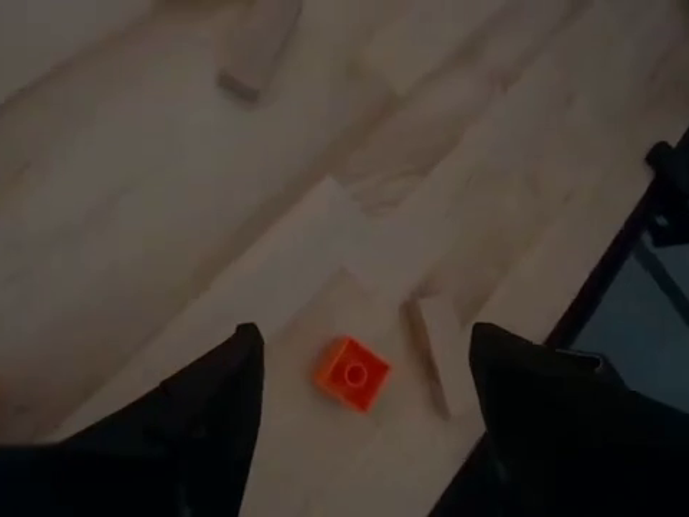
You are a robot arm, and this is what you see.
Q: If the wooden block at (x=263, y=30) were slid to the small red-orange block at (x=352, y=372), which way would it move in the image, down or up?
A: down
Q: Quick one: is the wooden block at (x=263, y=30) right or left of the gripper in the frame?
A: left
